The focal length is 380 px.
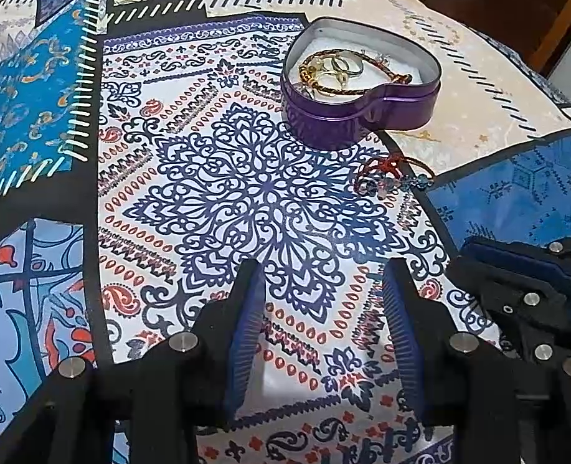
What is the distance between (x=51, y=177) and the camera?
166 mm

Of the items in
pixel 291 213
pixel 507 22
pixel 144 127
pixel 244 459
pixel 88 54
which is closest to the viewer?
pixel 244 459

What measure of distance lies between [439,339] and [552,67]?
52.35 inches

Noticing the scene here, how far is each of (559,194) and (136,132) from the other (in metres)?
0.259

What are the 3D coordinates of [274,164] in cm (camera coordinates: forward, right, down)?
(20.6, -0.6, -3.7)

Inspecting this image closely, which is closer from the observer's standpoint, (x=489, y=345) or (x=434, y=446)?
(x=489, y=345)

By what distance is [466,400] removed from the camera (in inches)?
2.51

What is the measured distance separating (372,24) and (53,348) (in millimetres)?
317

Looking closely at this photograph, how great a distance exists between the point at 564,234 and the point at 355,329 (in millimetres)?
136

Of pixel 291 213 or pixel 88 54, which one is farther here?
pixel 88 54

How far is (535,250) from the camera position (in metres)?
0.152

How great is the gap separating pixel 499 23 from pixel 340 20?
73.78 inches

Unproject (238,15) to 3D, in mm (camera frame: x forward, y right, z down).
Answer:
(270, -41, -171)

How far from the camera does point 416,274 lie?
0.572 ft

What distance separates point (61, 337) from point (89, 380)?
69 millimetres

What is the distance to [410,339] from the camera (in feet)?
0.282

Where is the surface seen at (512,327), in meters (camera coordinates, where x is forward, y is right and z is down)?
(0.136, 0.092, 0.043)

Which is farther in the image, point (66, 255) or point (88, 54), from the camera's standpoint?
point (88, 54)

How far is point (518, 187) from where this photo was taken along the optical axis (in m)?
0.194

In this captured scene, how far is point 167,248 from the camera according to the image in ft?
0.539

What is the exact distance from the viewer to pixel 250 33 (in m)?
0.262

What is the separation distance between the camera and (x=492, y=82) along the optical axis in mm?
245

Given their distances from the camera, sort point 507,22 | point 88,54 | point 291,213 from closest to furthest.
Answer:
point 291,213, point 88,54, point 507,22
